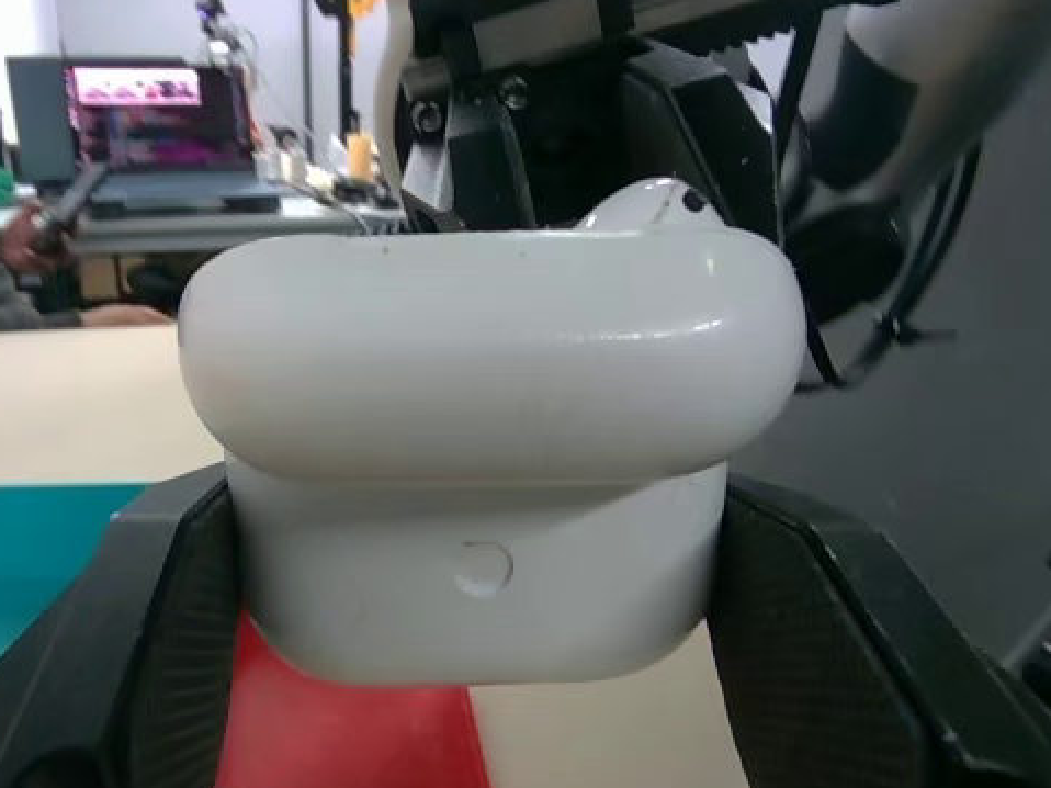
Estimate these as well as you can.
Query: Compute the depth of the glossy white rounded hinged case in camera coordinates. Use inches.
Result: It's about 2.9 inches away.
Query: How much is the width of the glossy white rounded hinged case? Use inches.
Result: 2.1 inches
